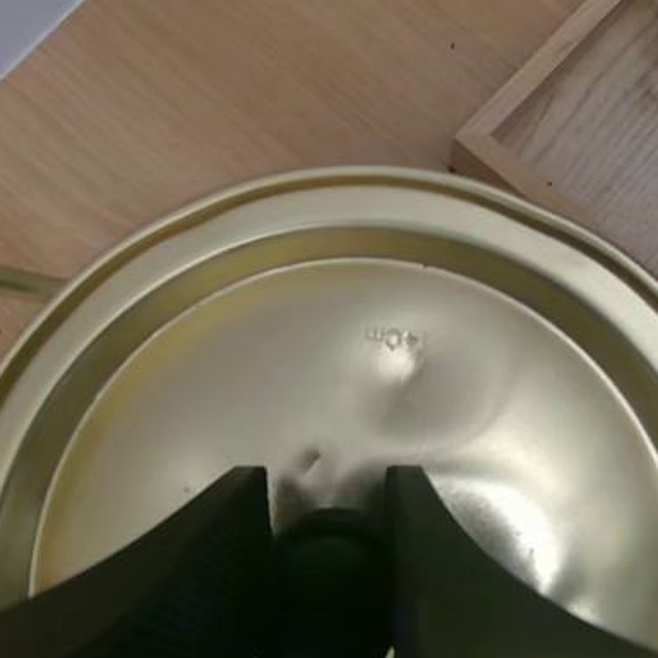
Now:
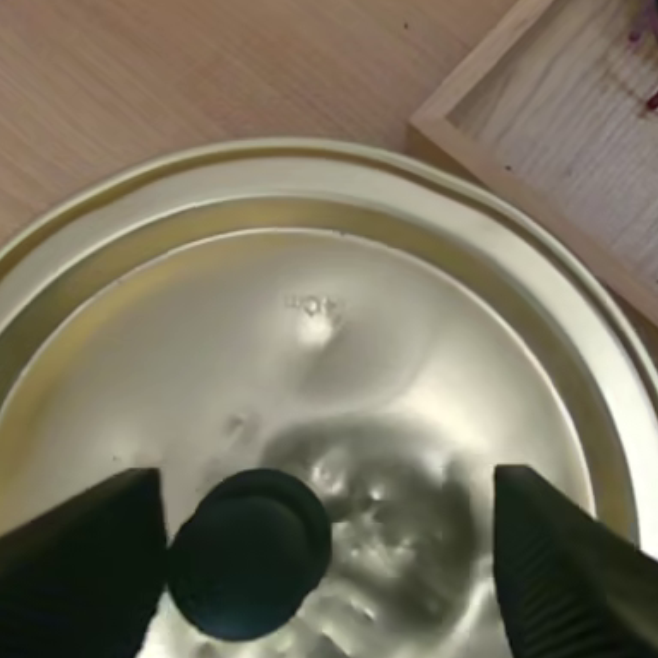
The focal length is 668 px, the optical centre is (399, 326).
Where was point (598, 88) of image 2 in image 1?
[639, 107]
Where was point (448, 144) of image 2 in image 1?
[492, 161]
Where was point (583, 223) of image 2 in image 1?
[621, 238]
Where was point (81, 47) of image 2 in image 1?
[146, 63]
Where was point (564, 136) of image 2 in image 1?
[605, 154]
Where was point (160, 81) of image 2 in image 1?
[219, 96]
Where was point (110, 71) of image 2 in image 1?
[172, 86]
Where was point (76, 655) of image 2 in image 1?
on the gripper
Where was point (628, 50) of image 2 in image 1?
out of view
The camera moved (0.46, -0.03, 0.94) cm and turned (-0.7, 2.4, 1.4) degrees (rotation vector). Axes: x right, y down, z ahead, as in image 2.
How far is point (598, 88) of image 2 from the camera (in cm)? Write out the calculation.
Same point in image 1: (639, 107)
Lens distortion: small
Corrected for the turn = (639, 107) rotated by (0.7, -2.4, -1.4) degrees = (603, 96)
Disparity in y = 96 - 88 = 8 px, too small to triangulate
Depth by eye ~ 21.6 cm
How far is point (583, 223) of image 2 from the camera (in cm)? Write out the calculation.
Same point in image 1: (621, 238)
Lens distortion: small
Corrected for the turn = (621, 238) rotated by (0.7, -2.4, -1.4) degrees = (588, 226)
Disparity in x = 588 - 583 = 5 px, too small to triangulate
Depth by eye ~ 21.0 cm
